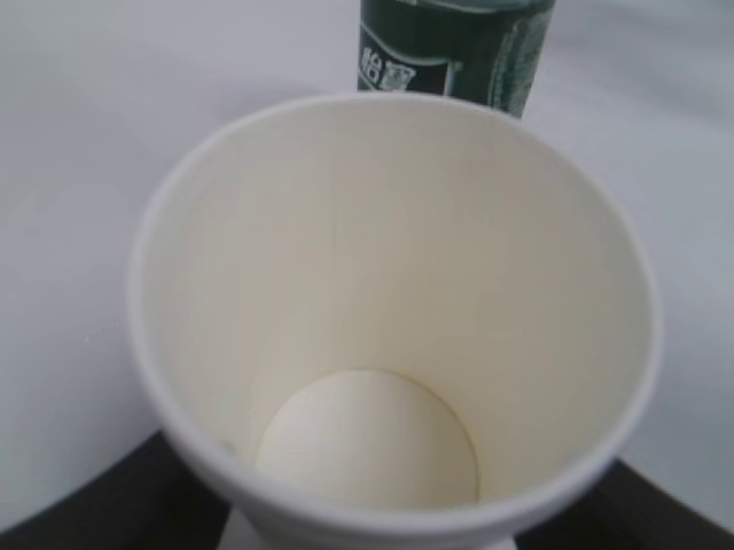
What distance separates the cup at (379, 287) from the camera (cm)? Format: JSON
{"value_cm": 13.1}
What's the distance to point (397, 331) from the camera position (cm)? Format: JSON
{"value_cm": 14.4}
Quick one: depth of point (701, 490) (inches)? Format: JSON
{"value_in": 5.5}
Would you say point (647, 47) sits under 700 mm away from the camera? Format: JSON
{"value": true}
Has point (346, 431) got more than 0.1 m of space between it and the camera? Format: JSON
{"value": true}
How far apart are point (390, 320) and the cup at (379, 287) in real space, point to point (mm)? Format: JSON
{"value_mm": 13}
